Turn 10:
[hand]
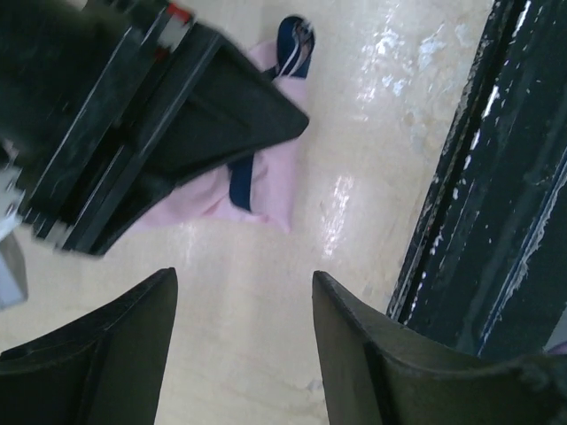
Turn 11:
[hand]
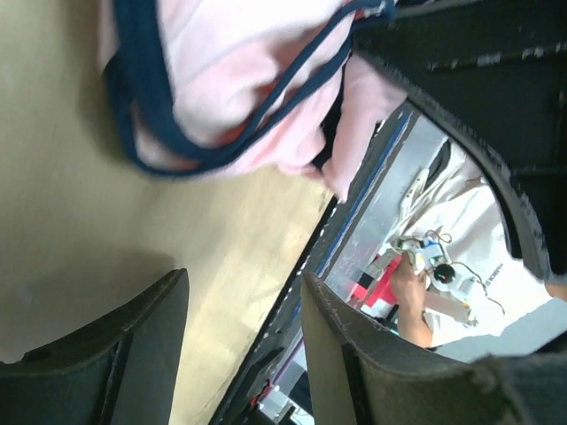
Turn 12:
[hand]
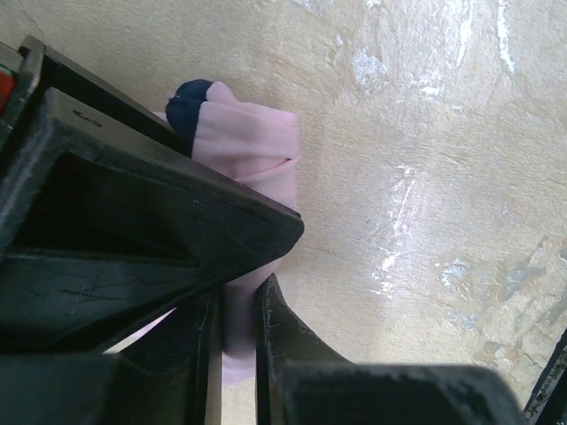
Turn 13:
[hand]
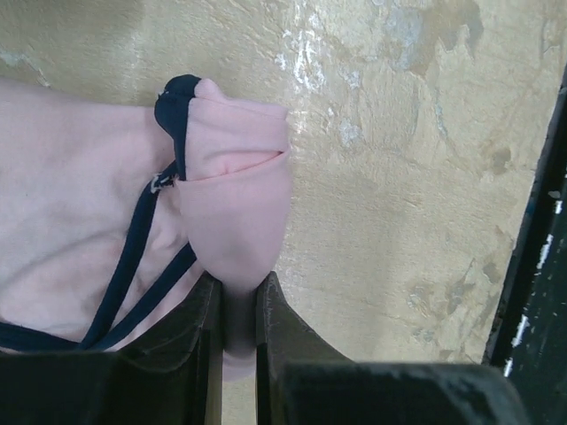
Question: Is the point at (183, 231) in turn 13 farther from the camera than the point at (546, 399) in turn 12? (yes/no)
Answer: No.

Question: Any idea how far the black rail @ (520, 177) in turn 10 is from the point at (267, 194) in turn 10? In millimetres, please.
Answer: 161 millimetres.

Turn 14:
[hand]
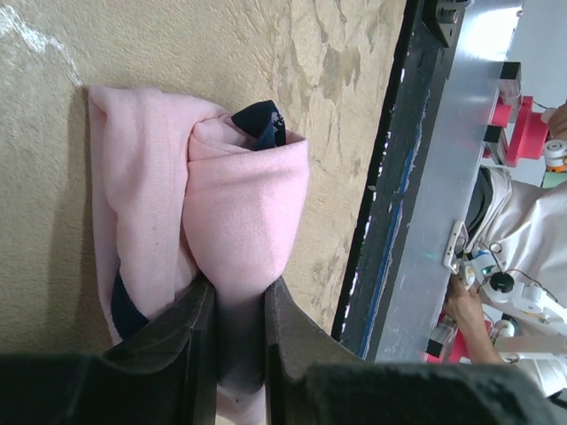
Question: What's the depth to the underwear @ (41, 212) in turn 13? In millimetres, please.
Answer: 122 millimetres.

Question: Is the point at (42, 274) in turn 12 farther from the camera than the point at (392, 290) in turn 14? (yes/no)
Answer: No.

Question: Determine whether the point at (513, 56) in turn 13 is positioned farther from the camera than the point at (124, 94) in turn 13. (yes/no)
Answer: Yes.

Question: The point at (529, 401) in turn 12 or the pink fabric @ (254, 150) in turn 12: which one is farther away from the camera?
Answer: The point at (529, 401) in turn 12.

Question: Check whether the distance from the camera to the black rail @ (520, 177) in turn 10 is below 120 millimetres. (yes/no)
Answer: No.

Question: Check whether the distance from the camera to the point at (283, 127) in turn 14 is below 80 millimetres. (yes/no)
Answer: No.

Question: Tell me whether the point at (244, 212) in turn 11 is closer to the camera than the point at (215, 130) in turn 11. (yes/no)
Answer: No.

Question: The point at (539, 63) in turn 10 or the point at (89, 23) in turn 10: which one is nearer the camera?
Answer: The point at (89, 23) in turn 10.

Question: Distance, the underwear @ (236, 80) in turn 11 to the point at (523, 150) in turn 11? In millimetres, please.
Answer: 104 millimetres.

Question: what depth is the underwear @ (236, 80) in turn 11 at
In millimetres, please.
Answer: 108 millimetres.

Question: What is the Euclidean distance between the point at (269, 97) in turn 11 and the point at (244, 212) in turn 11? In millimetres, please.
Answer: 69 millimetres.

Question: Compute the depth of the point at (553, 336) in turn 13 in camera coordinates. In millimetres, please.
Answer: 221 millimetres.

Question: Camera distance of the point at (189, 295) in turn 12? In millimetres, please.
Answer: 106 millimetres.

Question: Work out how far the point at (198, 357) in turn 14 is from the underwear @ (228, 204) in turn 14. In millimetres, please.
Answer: 53 millimetres.

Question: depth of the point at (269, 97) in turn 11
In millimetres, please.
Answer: 121 millimetres.

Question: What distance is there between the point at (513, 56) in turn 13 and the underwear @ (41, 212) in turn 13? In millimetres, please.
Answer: 204 millimetres.

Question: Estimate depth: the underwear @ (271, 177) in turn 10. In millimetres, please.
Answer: 223 millimetres.

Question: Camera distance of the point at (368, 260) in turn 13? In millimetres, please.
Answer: 178 millimetres.

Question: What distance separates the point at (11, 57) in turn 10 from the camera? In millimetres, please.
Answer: 108 millimetres.

